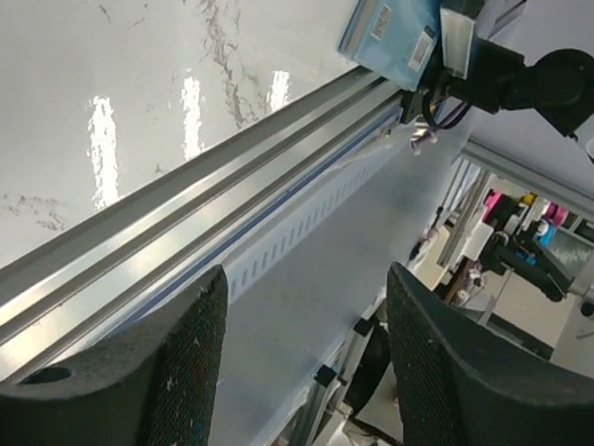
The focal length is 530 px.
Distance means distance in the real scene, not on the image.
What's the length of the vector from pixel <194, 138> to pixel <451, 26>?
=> 23.7 cm
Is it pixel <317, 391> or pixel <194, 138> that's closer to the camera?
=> pixel <194, 138>
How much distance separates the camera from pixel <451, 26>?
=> 37.5 cm
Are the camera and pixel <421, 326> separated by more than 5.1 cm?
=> yes
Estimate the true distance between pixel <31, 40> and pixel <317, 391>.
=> 71.3 cm
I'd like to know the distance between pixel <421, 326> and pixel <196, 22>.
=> 15.2 cm
